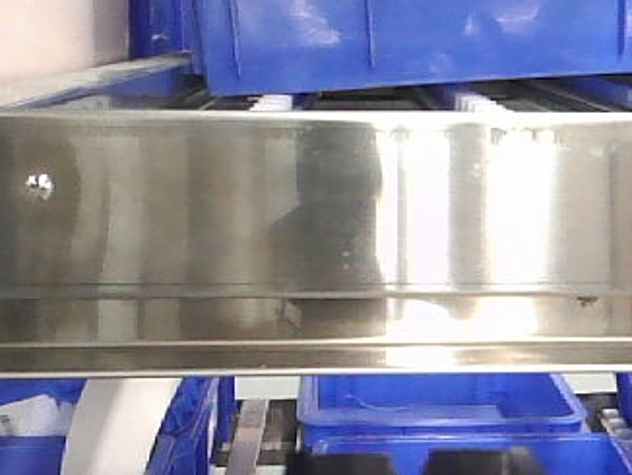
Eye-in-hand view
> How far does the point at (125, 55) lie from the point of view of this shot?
69.0 cm
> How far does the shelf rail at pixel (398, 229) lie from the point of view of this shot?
34.6 cm
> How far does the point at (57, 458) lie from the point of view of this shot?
94.6 cm
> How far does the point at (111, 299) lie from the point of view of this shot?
35.4 cm
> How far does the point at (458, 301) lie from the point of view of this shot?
35.4 cm
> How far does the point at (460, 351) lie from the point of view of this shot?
35.9 cm
